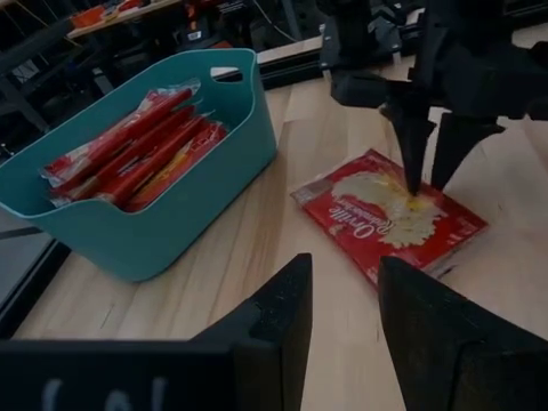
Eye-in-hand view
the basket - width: 24.3 centimeters
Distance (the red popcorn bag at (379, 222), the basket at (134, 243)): 21.9 centimeters
